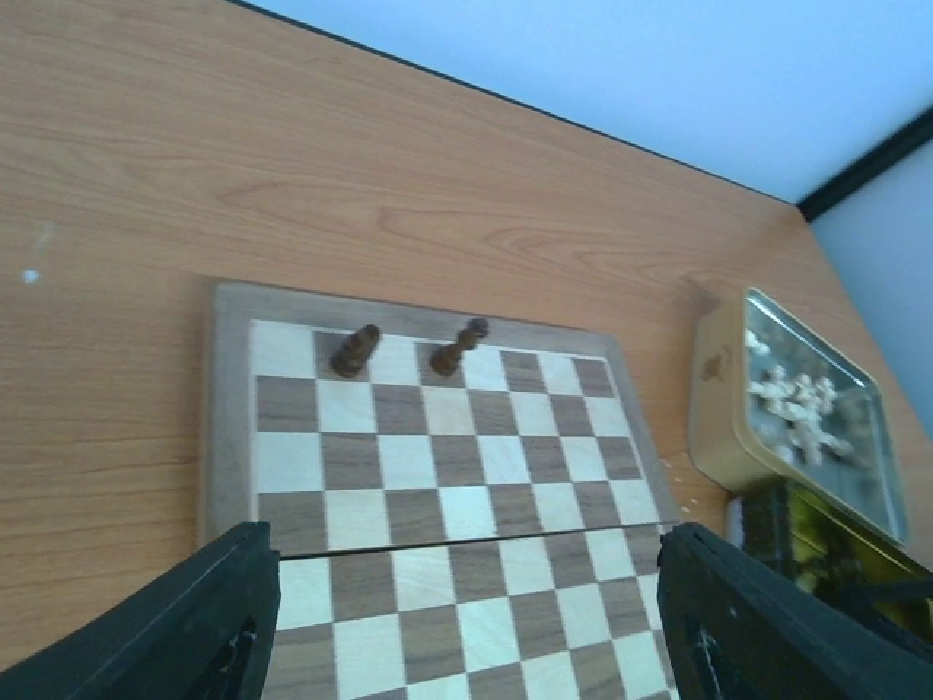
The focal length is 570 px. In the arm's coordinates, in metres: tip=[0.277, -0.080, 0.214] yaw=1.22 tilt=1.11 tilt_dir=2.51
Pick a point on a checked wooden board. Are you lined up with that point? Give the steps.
Checked wooden board: at (503, 465)
Where the gripper would land if it went straight down: (241, 671)
Gap right in the image ≈ 0.119 m
Gap up in the image ≈ 0.108 m
Image right, in the arm's axes = (cos(yaw), sin(yaw)) = (cos(1.22), sin(1.22)) = (0.344, 0.939)
Image up, in the arm's axes = (-sin(yaw), cos(yaw)) = (-0.939, 0.344)
Move = gap right × image right + gap up × image up = 0.119 × (0.344, 0.939) + 0.108 × (-0.939, 0.344) = (-0.060, 0.149) m
New position = tip + move = (0.277, -0.080) + (-0.060, 0.149) = (0.217, 0.069) m
Length of the move = √((-0.060)² + 0.149²) = 0.161 m
Lined up (within 0.02 m)? 0.161 ≥ 0.02, so no
